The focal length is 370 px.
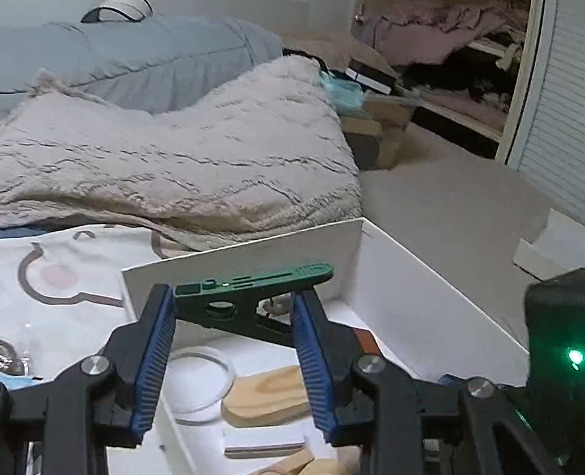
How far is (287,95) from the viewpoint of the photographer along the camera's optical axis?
609mm

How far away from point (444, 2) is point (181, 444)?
5.253ft

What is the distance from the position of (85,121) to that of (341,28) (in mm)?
1205

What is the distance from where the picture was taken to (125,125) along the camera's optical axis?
1.955ft

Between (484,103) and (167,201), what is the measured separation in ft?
3.851

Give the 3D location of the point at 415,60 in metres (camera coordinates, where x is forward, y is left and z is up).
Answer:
(1.164, -0.457, 0.606)

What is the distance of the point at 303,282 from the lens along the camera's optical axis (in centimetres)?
11.7

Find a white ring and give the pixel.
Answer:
[200, 381]

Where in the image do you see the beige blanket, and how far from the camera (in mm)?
(124, 154), 512 mm

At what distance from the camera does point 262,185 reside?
497 millimetres

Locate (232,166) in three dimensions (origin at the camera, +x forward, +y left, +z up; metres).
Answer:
(0.514, 0.083, 0.100)

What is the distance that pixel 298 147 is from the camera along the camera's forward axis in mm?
542

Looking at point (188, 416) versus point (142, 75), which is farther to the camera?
point (142, 75)

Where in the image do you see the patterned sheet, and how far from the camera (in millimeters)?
[3,269], 353 millimeters

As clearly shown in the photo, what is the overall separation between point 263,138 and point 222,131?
7.8cm

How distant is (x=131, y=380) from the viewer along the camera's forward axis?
0.229 feet

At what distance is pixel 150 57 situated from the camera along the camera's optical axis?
2.460 ft

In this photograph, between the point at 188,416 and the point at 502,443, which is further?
the point at 188,416

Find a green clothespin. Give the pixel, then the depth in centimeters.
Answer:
(254, 296), 11.6 centimeters

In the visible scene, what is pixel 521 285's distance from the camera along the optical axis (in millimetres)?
567

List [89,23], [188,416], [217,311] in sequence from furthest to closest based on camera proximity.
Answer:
[89,23], [188,416], [217,311]

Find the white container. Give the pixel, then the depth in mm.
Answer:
(433, 299), 341 mm
